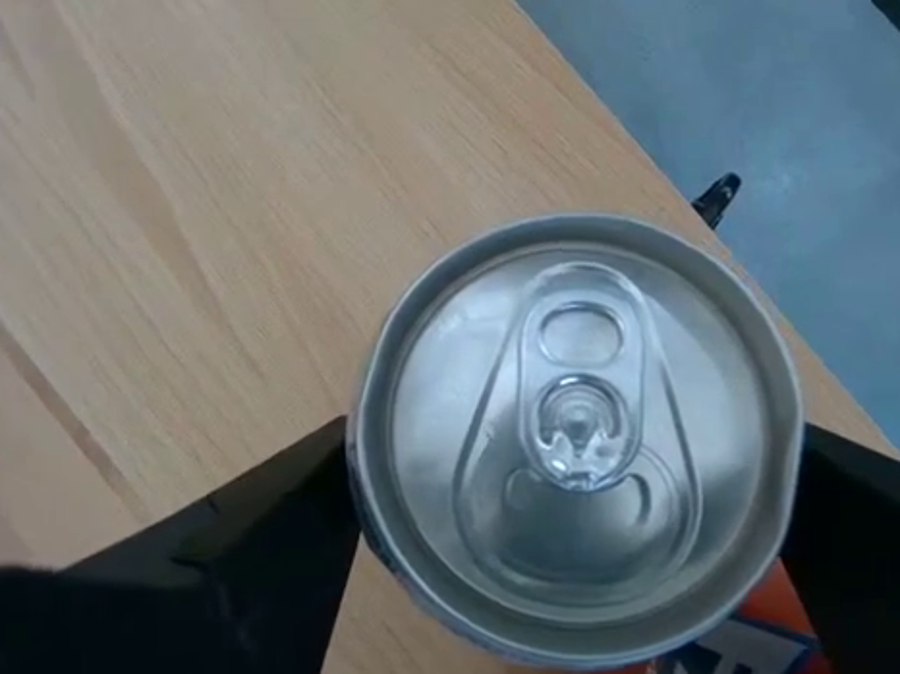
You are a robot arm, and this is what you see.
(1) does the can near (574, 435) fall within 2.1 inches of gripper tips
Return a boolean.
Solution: True
